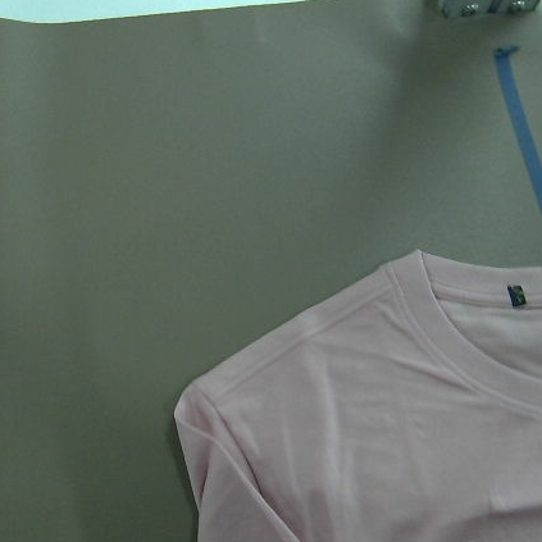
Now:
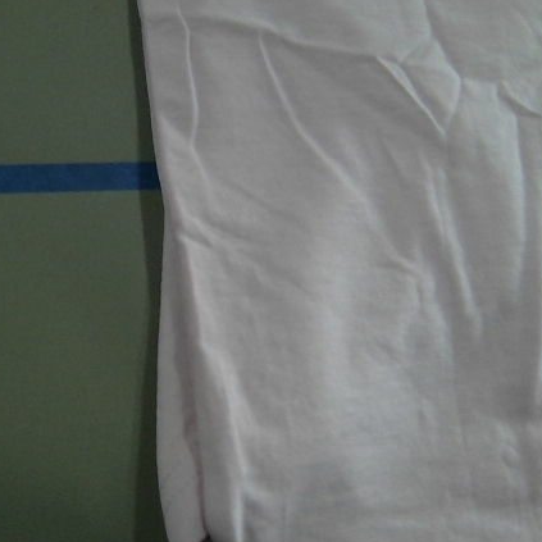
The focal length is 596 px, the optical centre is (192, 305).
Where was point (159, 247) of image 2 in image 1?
out of view
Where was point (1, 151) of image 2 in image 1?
out of view
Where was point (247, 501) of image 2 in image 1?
out of view
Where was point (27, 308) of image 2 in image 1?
out of view
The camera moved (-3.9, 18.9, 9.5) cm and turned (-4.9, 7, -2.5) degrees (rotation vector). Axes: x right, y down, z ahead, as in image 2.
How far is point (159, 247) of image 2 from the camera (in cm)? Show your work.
Same point in image 1: out of view, so can't triangulate
Depth by eye ≈ 19.2 cm
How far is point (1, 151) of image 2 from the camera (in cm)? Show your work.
Same point in image 1: out of view, so can't triangulate
Depth by eye ≈ 19.6 cm
